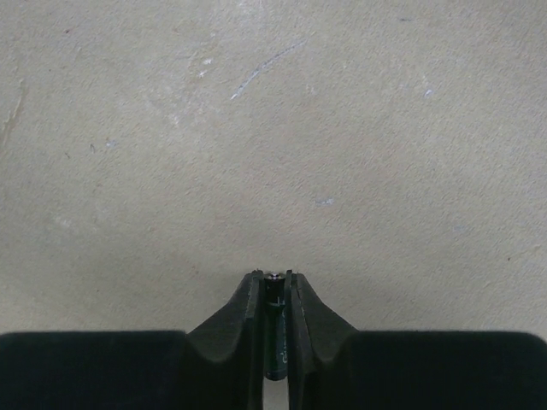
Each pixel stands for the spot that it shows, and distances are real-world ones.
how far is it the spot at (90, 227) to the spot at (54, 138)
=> 39 millimeters.
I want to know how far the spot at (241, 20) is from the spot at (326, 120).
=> 52 millimeters.
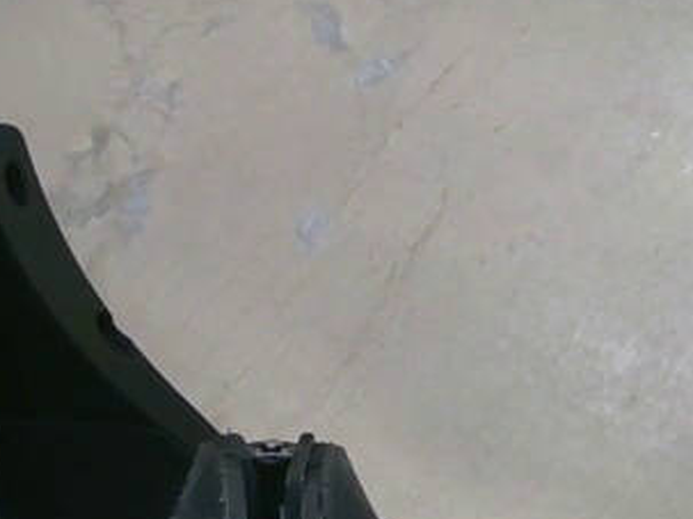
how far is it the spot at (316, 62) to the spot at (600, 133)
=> 138 millimeters.
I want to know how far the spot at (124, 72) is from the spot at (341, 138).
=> 157 millimeters.
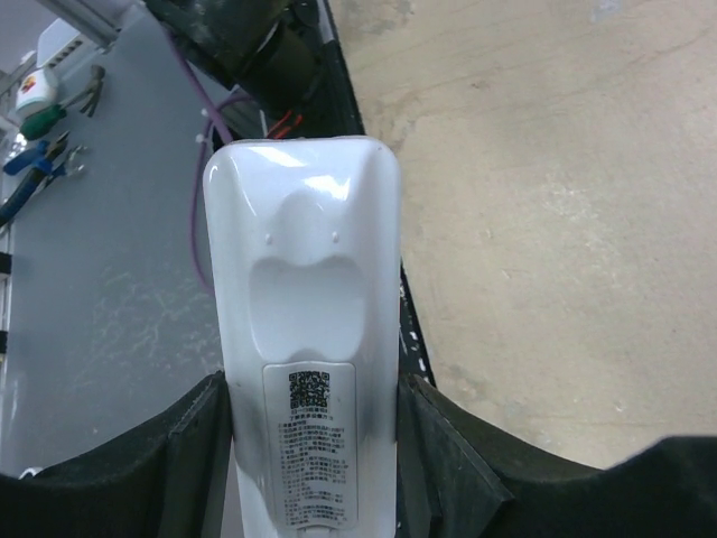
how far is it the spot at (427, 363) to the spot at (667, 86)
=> 221 millimeters.
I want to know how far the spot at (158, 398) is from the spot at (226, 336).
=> 348 millimeters.
